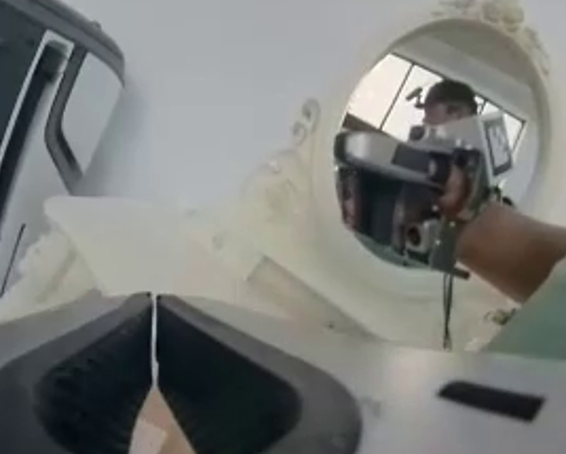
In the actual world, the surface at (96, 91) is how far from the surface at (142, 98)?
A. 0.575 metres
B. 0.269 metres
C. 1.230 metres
B

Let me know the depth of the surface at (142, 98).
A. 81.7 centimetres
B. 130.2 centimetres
A

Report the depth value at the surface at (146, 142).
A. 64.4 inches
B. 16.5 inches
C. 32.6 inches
C

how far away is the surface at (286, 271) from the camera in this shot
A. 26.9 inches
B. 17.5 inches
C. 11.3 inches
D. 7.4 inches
A

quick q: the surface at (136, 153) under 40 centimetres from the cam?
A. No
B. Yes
A

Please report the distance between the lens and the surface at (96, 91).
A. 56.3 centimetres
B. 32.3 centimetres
A

